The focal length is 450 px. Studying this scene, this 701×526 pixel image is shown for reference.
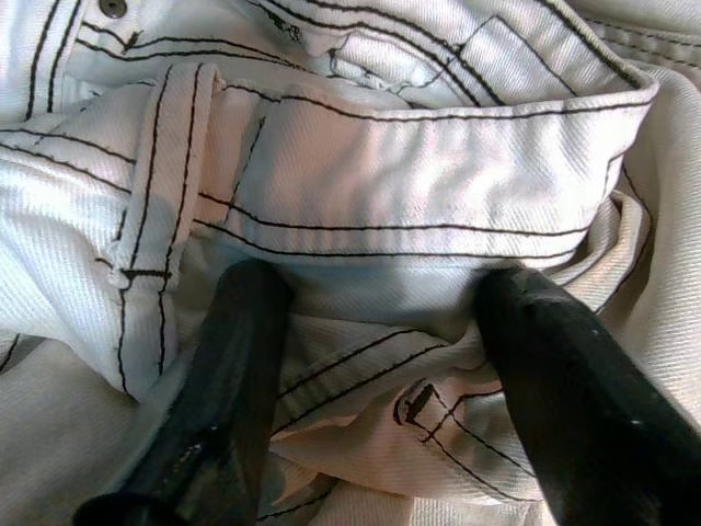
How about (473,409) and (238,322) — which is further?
(473,409)

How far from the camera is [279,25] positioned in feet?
0.34

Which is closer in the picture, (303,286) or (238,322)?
(238,322)

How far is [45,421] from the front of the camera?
0.08 m

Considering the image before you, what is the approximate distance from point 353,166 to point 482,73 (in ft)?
0.13

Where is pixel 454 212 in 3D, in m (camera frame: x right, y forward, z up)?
(0.021, 0.089, 0.009)

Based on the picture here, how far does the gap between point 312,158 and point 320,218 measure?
0.48 inches

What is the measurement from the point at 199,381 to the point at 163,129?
0.165 feet

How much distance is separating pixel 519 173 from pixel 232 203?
0.06m

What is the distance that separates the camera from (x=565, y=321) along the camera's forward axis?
7.1cm

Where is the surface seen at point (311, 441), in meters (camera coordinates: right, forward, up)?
(-0.008, 0.092, -0.038)

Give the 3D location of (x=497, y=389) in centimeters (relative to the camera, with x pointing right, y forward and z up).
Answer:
(3.1, 9.4, -2.8)

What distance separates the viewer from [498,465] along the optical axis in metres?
0.09

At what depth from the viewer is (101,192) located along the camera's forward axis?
0.268 ft

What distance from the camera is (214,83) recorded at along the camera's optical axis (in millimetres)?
91

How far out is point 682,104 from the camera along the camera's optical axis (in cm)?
9.9

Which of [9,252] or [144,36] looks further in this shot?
[144,36]

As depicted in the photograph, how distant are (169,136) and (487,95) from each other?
0.07 metres

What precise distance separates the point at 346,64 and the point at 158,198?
54 millimetres

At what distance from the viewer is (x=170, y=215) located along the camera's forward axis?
85 millimetres

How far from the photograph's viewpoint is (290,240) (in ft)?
0.29
